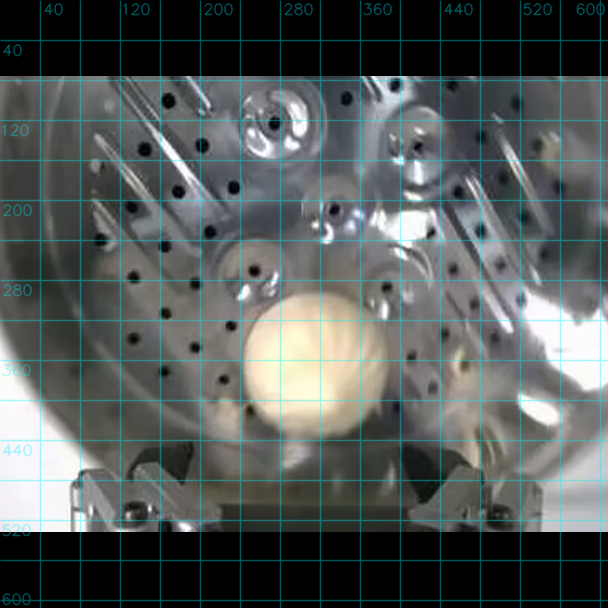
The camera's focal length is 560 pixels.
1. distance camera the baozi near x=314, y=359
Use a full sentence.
The camera is separated from the baozi near x=314, y=359 by 0.263 m.
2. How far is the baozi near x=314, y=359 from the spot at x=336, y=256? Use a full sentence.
The baozi near x=314, y=359 and the spot at x=336, y=256 are 0.058 m apart.
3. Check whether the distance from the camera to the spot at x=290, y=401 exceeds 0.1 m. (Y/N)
Y
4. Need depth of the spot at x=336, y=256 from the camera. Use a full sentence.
Measured from the camera, the spot at x=336, y=256 is 0.289 m away.
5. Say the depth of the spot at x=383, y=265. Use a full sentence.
Seen from the camera, the spot at x=383, y=265 lies at a depth of 0.294 m.
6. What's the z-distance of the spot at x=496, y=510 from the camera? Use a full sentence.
The distance from the camera to the spot at x=496, y=510 comes out to 0.158 m.
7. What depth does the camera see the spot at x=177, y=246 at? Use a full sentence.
The spot at x=177, y=246 appears at a camera distance of 0.278 m.
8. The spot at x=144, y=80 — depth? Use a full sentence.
The spot at x=144, y=80 lies at roughly 0.253 m from the camera.
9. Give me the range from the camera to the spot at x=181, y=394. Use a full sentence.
From where the picture was taken, the spot at x=181, y=394 is about 0.301 m away.
